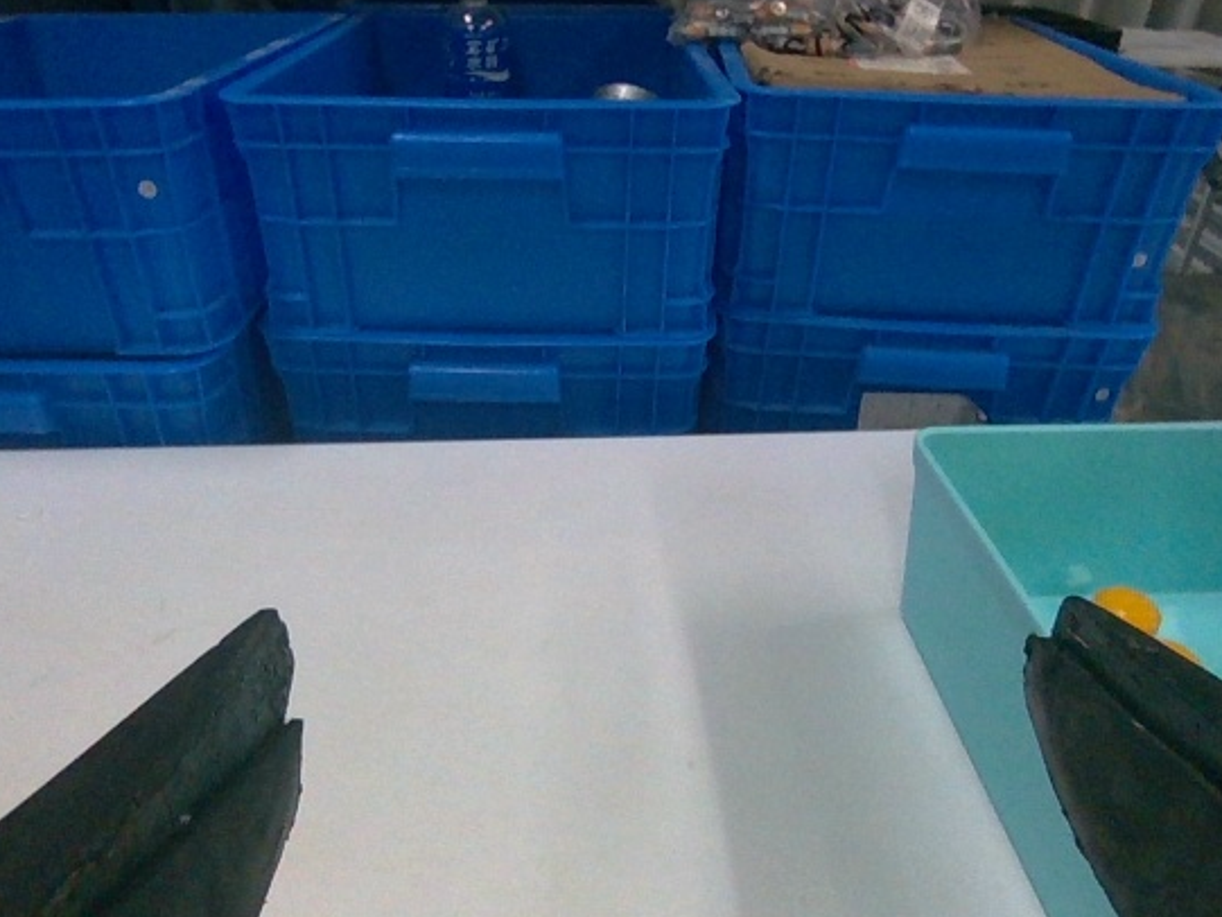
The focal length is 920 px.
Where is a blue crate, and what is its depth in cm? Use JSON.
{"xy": [550, 211], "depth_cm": 57.1}
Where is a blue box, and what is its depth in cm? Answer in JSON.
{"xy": [891, 206], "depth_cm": 60.7}
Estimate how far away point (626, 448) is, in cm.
58.9
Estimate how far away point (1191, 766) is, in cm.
8.0
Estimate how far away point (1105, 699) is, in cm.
8.8
